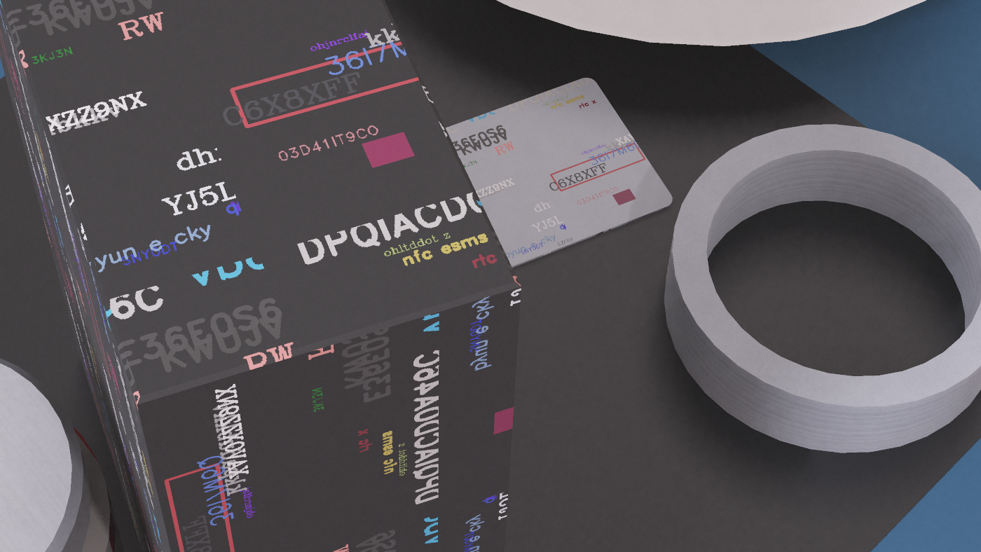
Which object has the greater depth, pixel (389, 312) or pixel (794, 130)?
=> pixel (794, 130)
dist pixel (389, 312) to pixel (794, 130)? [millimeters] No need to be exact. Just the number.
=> 285
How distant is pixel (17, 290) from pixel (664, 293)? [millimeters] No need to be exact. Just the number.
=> 183
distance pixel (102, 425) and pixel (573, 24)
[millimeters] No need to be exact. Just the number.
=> 185
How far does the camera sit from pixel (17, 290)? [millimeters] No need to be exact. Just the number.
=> 573
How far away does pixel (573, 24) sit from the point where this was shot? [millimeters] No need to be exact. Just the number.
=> 608
